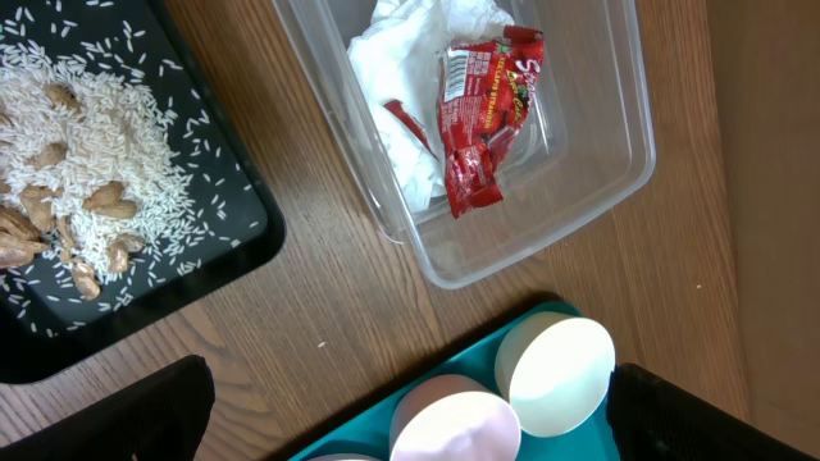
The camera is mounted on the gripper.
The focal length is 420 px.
Judging from the image, the red snack wrapper at <491, 68> is about 4.6 inches long.
The Euclidean distance from the red snack wrapper at <491, 68> to the white bowl at <556, 351> measures 9.8 inches.
From the image, the width of the red snack wrapper at <491, 68> is estimated at 2.4 inches.
